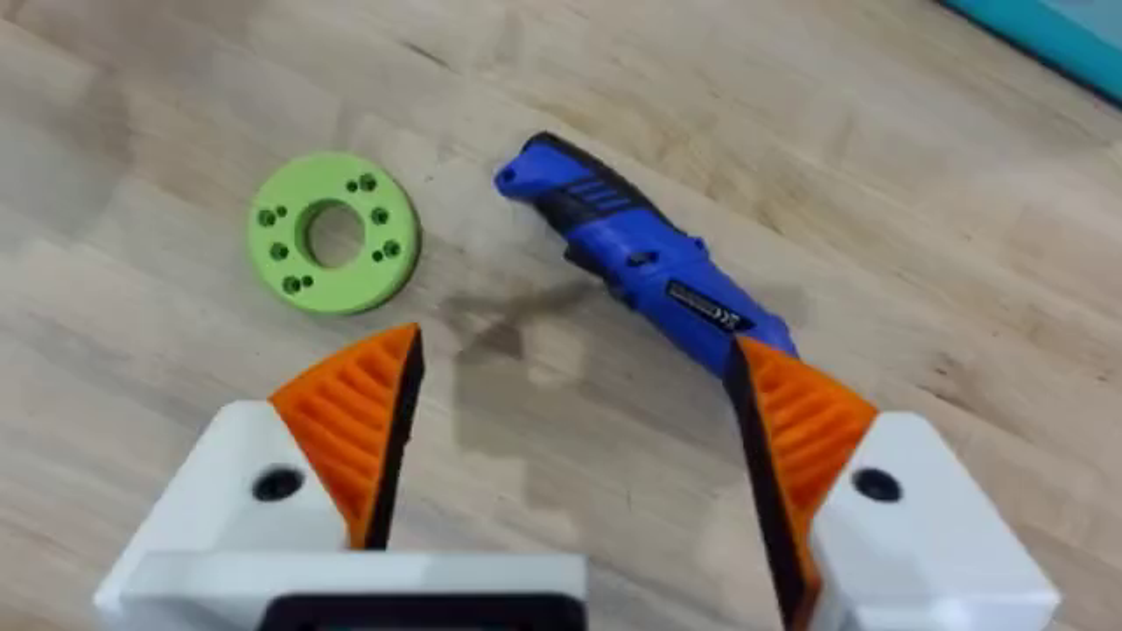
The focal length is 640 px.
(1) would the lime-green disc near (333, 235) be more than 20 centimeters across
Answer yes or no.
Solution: no
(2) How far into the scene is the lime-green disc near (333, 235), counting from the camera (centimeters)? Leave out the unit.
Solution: 32.9
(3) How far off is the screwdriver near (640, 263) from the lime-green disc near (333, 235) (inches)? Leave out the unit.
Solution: 6.2
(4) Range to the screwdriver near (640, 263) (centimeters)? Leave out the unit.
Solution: 29.7
